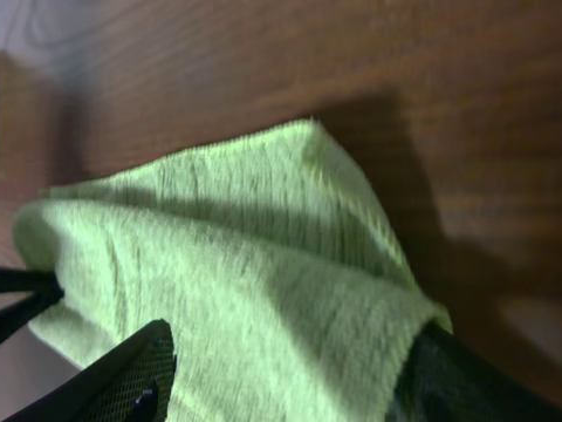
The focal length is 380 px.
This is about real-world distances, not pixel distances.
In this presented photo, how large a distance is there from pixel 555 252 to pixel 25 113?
416 millimetres

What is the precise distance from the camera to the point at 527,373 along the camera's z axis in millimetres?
87

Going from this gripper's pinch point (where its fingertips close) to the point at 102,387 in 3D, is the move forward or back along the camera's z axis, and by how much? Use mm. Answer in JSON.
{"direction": "back", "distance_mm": 29}

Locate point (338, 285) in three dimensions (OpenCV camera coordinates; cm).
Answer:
(1.6, 2.0, 10.3)

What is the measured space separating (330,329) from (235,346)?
49mm

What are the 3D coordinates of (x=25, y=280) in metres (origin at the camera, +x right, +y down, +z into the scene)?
(-0.174, 0.047, 0.258)

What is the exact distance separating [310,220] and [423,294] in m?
0.040

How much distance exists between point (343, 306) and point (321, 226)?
0.029 m

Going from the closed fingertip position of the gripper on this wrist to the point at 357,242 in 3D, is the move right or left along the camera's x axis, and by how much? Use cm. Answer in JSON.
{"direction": "right", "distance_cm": 2.1}

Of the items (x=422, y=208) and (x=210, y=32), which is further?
(x=210, y=32)

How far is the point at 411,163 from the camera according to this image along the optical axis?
105 millimetres

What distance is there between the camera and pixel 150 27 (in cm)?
19.8

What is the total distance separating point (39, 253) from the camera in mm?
269

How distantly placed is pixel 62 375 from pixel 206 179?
9.39 inches

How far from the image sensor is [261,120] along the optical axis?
0.143 metres

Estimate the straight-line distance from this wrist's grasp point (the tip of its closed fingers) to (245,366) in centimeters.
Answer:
4.4

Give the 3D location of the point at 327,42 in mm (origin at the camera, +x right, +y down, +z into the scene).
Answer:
(15, -55, 123)

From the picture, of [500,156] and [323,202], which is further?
[323,202]

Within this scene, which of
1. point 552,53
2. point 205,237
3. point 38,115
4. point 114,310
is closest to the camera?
point 552,53

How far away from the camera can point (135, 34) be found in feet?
0.685

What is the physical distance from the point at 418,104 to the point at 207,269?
0.090 m

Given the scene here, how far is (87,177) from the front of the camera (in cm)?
25.7

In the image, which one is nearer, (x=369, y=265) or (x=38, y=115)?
(x=369, y=265)

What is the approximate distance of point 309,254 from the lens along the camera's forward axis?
0.118 metres

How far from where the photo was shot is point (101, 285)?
0.694 feet

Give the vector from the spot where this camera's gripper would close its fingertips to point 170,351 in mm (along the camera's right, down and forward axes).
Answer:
(-29, 1, 2)

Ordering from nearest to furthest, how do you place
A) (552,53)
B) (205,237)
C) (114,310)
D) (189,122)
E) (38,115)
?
(552,53) → (205,237) → (189,122) → (114,310) → (38,115)
